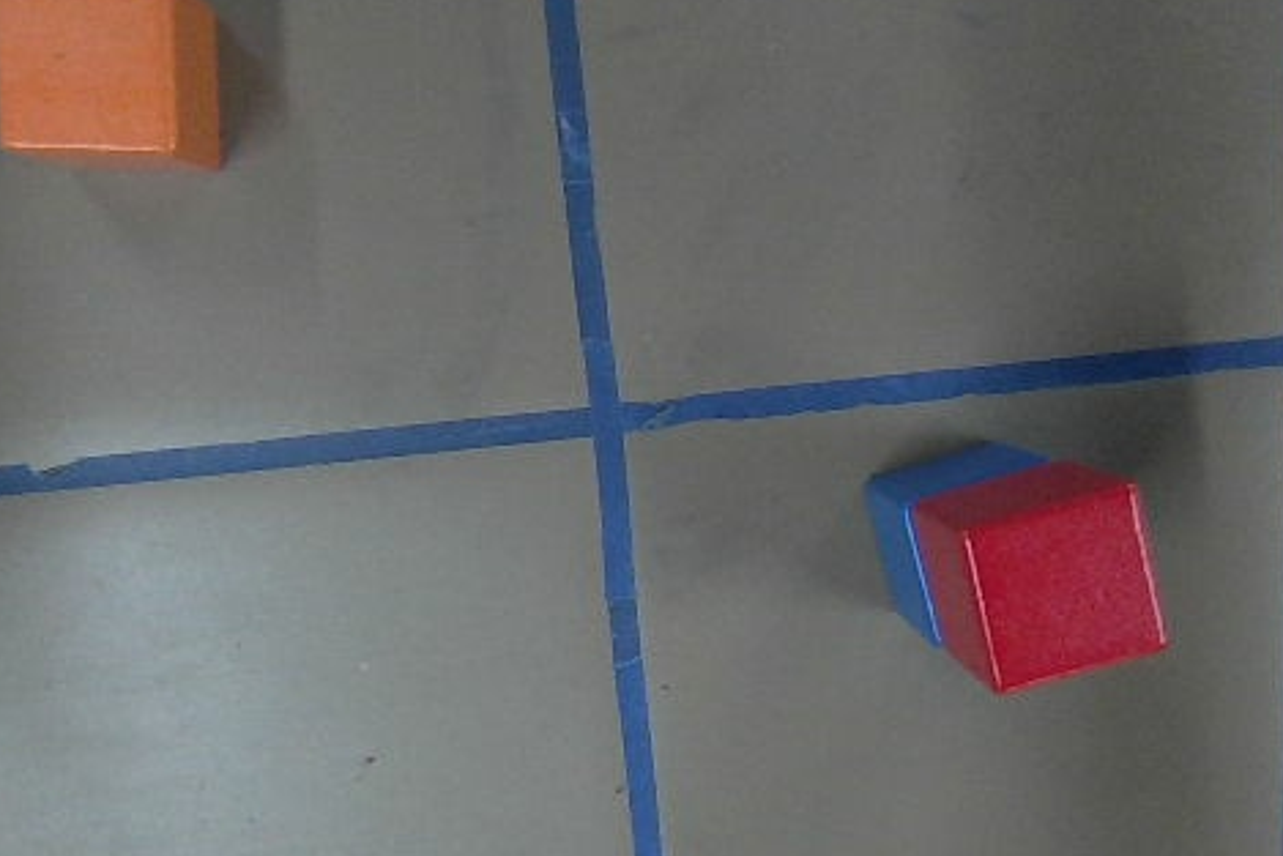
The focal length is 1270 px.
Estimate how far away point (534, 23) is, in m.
0.398
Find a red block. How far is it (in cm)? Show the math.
Pixel: (1057, 572)
Edges: (934, 601), (1146, 548)
Size in the image = sqrt((1146 - 934)^2 + (601 - 548)^2) = 219 px
Physical size: about 6.0 cm
Depth = focal length * physical size / size in the image = 1270 * 6.0 / 219 = 34.8 cm
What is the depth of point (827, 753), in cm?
45.1
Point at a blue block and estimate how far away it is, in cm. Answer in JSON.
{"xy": [909, 496], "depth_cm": 39.1}
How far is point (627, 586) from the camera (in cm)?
43.5
